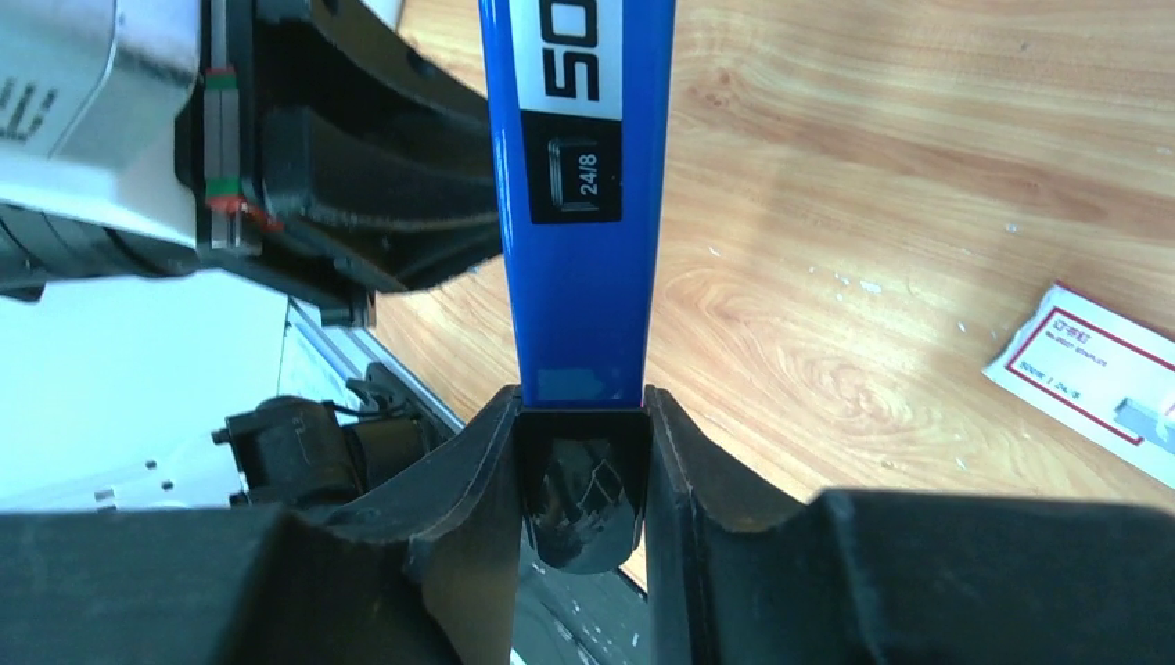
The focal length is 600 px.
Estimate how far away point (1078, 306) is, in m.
0.198
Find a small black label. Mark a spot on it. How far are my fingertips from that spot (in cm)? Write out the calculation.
Where the fingertips would meet: at (557, 401), depth ≈ 14.9 cm
Small black label: at (568, 142), depth ≈ 8.9 cm
Ahead = object depth - fingertip depth = 8.9 - 14.9 = -6.0 cm
Right of the fingertips ≈ 0.4 cm
Down from the fingertips ≈ -4.6 cm
Straight-line distance = sqrt(ahead^2 + right^2 + down^2) = sqrt((-6.0)^2 + 0.4^2 + (-4.6)^2) = 7.6 cm
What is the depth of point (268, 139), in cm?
12.4
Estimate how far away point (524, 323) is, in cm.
11.0
